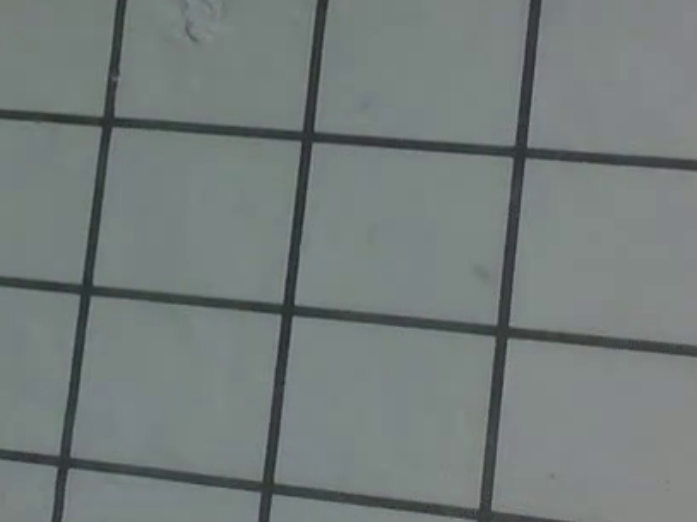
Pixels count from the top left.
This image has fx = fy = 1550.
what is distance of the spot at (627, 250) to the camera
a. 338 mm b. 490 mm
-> a. 338 mm
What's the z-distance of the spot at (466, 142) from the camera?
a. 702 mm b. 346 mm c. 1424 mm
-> b. 346 mm
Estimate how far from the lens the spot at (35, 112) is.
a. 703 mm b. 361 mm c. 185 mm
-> b. 361 mm
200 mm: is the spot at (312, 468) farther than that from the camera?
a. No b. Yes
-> b. Yes
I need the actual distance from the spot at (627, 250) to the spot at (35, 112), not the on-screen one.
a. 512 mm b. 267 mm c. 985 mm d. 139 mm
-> d. 139 mm
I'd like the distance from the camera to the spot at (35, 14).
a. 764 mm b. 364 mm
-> b. 364 mm
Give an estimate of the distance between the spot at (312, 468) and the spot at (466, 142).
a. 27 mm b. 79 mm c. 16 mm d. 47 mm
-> b. 79 mm
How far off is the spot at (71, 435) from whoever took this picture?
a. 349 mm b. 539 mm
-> a. 349 mm
